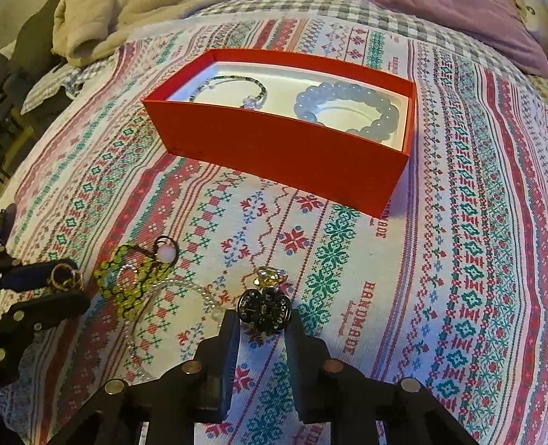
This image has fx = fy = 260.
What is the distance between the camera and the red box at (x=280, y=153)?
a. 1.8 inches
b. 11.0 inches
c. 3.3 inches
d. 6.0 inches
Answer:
d
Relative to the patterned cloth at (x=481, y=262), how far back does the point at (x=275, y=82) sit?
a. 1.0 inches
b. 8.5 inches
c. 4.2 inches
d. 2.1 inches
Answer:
d
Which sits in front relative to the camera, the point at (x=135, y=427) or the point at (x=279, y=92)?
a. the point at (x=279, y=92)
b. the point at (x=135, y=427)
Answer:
b
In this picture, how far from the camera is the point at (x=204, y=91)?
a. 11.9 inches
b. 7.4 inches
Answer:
b
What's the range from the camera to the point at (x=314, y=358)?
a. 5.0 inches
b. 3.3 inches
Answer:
b
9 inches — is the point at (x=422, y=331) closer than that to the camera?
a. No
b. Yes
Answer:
b
